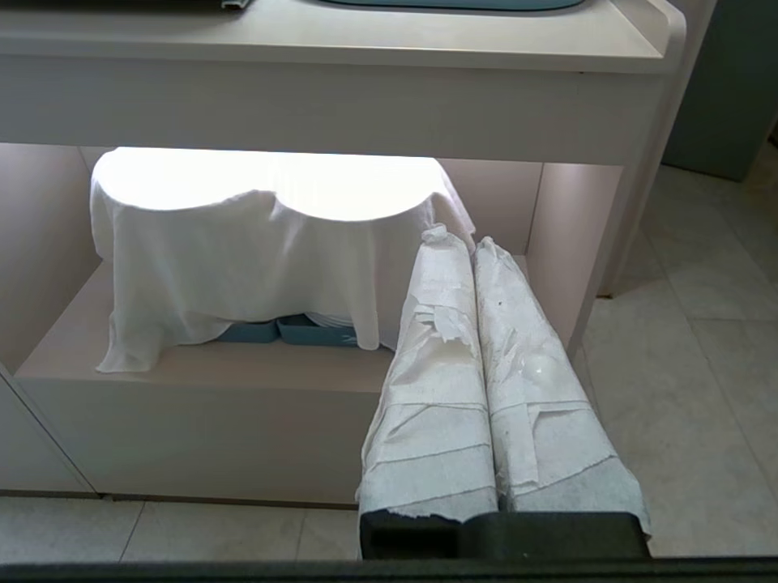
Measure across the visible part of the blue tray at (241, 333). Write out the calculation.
Actual size ≈ 9.4 cm
Opposite edges: (221, 335), (278, 330)
Size in pixels = √((278 − 221)² + (335 − 330)²) = 57 px
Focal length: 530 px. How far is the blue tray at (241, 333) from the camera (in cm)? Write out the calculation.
Distance from the camera = focal length × actual size / size in pixels = 530 × 9.4 / 57 = 87.4 cm
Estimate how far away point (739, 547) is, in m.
1.049
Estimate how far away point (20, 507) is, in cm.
107.7
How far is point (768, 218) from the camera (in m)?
1.855
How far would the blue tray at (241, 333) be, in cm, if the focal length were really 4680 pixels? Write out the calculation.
Distance from the camera = focal length × actual size / size in pixels = 4680 × 9.4 / 57 = 771.8 cm
